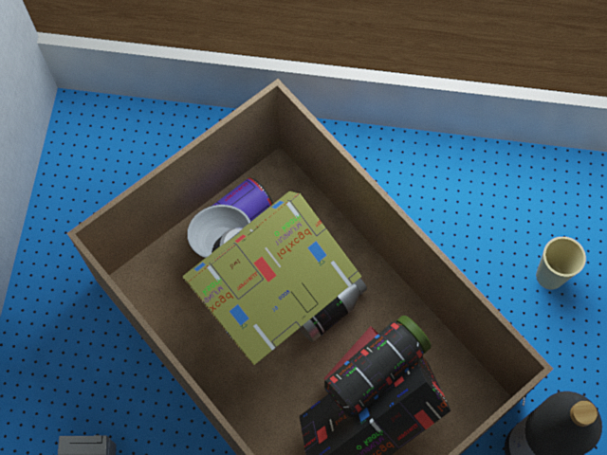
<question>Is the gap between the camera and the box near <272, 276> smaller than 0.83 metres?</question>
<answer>No.</answer>
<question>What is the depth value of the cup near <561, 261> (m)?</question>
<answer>1.64</answer>
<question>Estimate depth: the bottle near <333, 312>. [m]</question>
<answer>1.58</answer>
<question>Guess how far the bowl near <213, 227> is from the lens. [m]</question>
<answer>1.62</answer>
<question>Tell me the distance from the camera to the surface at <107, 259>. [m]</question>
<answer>1.60</answer>
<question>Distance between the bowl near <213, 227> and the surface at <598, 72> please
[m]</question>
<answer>1.67</answer>
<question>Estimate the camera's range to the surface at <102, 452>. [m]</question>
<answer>1.47</answer>
